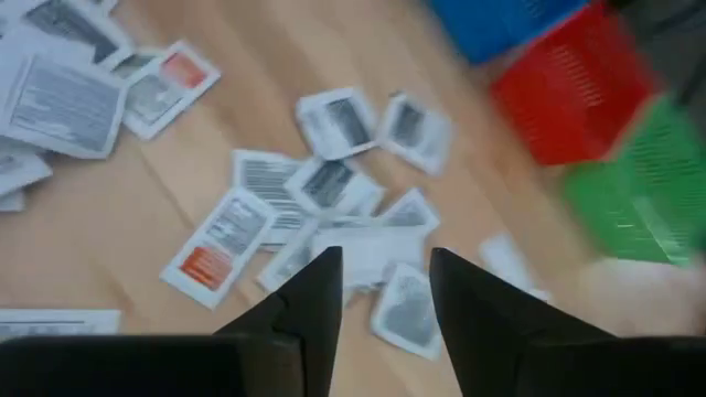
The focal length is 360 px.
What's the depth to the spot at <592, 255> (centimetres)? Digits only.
33
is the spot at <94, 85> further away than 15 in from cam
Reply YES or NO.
NO.
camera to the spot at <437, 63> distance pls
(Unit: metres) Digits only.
0.31
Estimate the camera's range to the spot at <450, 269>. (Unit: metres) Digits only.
0.09
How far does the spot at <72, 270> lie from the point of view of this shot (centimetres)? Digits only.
16
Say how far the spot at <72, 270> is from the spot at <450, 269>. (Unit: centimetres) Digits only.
17
